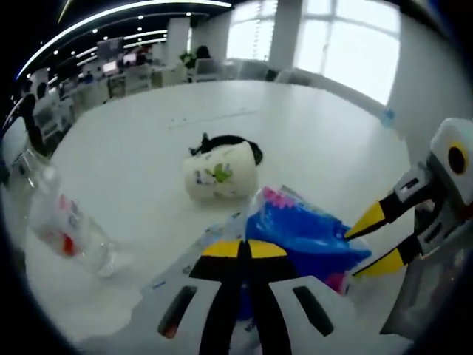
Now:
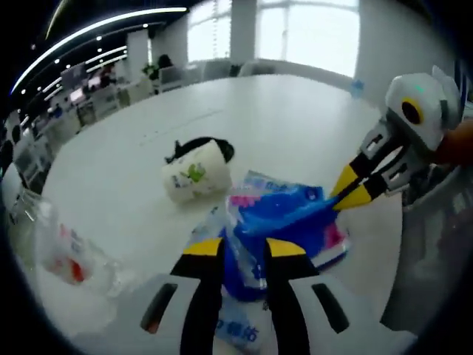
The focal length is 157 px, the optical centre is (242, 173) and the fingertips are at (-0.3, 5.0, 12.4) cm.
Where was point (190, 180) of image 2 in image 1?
[214, 179]
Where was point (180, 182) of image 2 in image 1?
[203, 179]
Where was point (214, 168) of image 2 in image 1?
[242, 173]
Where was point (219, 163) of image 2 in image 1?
[248, 169]
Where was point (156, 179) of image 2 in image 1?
[176, 170]
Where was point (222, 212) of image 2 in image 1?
[244, 216]
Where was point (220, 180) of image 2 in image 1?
[245, 186]
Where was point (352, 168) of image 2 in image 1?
[381, 206]
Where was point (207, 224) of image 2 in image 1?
[225, 226]
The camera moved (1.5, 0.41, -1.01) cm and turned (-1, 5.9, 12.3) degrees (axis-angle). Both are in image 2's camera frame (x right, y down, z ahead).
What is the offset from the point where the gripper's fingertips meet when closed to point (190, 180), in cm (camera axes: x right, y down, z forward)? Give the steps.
In image 1: (214, 179)
Lens distortion: small
Corrected for the turn = (214, 179) rotated by (1, -5.9, -12.3) degrees = (199, 184)
Disparity in x = 199 - 190 = 9 px, too small to triangulate
Depth by eye ≈ 18.1 cm
Right of the camera ≈ -6.3 cm
Down from the camera ≈ 0.8 cm
Offset = (right, down, depth) - fingertips = (-6.3, 0.8, 18.1) - (-0.3, 5.0, 12.4) = (-6.0, -4.2, 5.7) cm
Between the fingers? no
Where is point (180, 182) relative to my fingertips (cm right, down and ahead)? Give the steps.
In image 1: (203, 179)
Lens distortion: small
Corrected for the turn = (203, 179) rotated by (1, -5.9, -12.3) degrees = (187, 187)
Disparity in x = 187 - 180 = 7 px, too small to triangulate
Depth by eye ≈ 17.7 cm
Right of the camera ≈ -7.4 cm
Down from the camera ≈ 1.1 cm
Offset = (right, down, depth) - fingertips = (-7.4, 1.1, 17.7) - (-0.3, 5.0, 12.4) = (-7.1, -3.9, 5.3) cm
Between the fingers? no
